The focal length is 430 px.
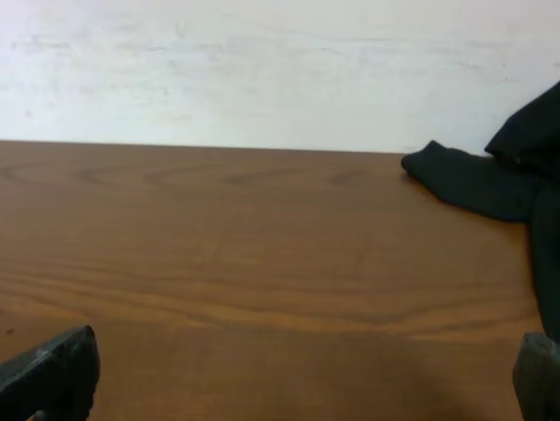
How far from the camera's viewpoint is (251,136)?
619mm

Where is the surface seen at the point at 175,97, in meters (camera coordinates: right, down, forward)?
(-0.145, -0.159, 0.604)

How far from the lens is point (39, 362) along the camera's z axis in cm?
7.9

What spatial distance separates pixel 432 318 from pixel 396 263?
71mm

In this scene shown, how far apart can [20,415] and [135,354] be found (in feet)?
0.825

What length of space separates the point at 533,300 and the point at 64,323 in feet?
1.238

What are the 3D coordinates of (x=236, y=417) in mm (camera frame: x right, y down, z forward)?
(-26, 128, 263)

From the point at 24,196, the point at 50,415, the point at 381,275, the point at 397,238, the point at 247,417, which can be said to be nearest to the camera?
the point at 50,415

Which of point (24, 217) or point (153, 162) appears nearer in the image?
point (24, 217)

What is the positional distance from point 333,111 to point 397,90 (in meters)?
0.090

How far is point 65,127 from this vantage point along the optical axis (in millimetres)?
654

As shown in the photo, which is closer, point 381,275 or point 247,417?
point 247,417

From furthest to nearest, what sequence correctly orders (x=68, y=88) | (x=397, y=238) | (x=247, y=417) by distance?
(x=68, y=88), (x=397, y=238), (x=247, y=417)

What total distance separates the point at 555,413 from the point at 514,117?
53.4 centimetres

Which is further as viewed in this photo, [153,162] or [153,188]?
[153,162]

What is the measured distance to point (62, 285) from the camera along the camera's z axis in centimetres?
37.5

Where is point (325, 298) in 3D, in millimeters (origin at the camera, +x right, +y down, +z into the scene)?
(39, 73, 350)

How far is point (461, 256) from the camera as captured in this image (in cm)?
39.2

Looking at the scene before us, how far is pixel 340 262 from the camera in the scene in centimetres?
39.1

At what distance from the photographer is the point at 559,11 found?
1.576 feet

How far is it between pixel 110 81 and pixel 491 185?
20.63 inches

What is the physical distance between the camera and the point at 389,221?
0.448m

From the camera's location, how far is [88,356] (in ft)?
0.311
